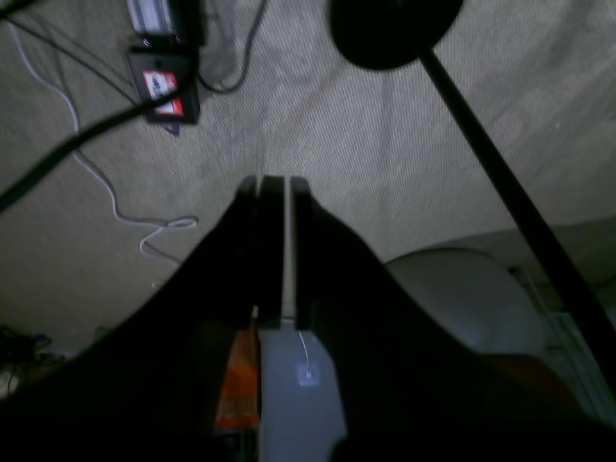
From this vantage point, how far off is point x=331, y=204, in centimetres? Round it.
About 100 centimetres from the camera.
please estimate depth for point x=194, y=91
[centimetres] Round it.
Maybe 61 centimetres.
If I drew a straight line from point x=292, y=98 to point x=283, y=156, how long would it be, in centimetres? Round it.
Looks like 15 centimetres.
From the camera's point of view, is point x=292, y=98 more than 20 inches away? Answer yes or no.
yes
